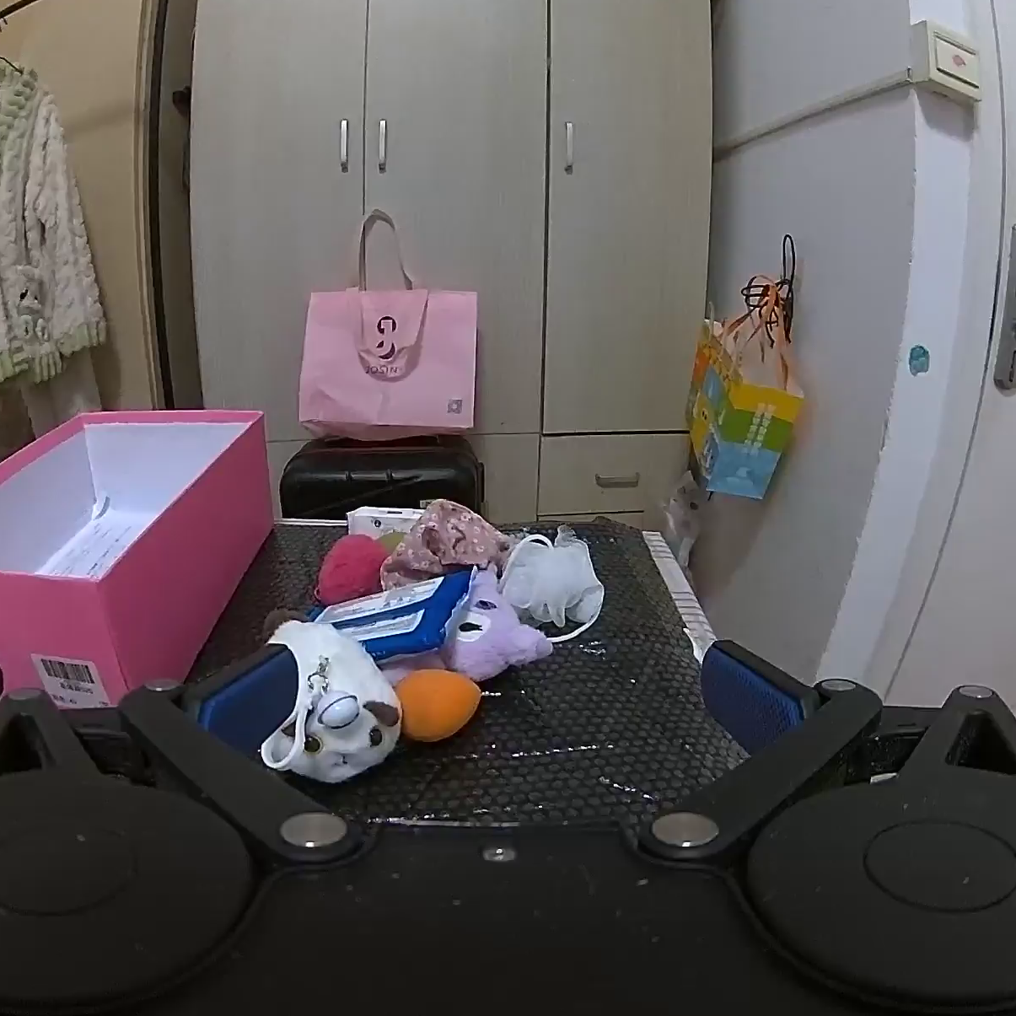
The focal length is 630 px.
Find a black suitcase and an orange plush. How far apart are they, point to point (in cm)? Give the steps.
Black suitcase: at (330, 475), depth ≈ 106.9 cm
Orange plush: at (438, 701), depth ≈ 32.6 cm
Gap across the image ≈ 30.4 cm
Depth gap = 106.9 - 32.6 = 74.3 cm
Distance = sqrt(gap across the image^2 + depth gap^2) = sqrt(30.4^2 + 74.3^2) = 80.3 cm
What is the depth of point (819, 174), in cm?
77.0
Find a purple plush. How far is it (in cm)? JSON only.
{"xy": [490, 639], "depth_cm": 36.5}
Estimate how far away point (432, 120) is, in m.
1.027
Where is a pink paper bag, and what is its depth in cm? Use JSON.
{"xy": [387, 362], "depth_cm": 109.4}
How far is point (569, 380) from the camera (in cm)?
128.0
